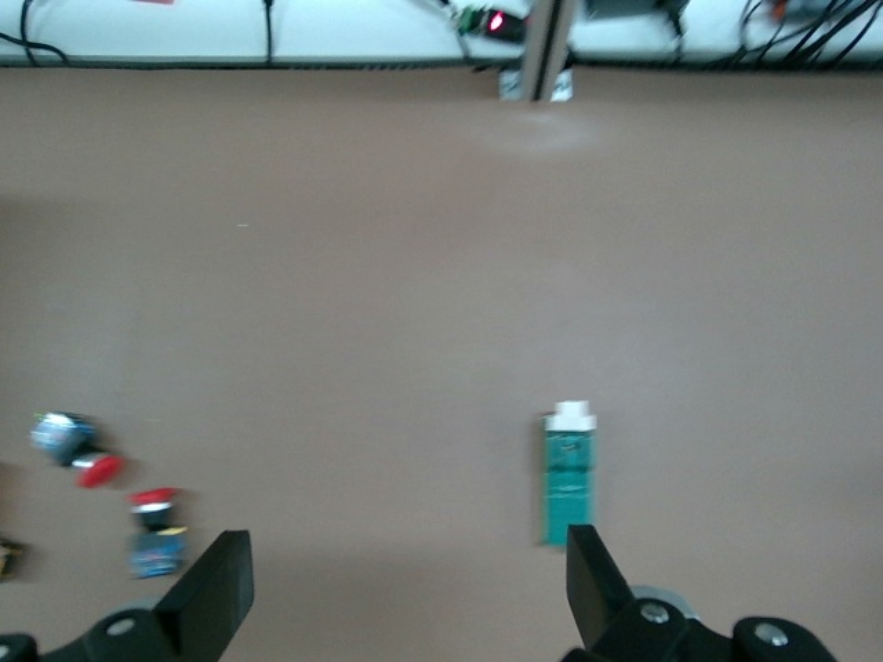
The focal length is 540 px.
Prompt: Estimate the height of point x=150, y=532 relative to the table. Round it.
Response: 0.02 m

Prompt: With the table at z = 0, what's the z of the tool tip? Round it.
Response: 0.37 m

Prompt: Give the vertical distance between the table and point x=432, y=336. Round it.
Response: 0.00 m

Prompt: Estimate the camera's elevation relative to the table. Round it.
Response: 0.55 m

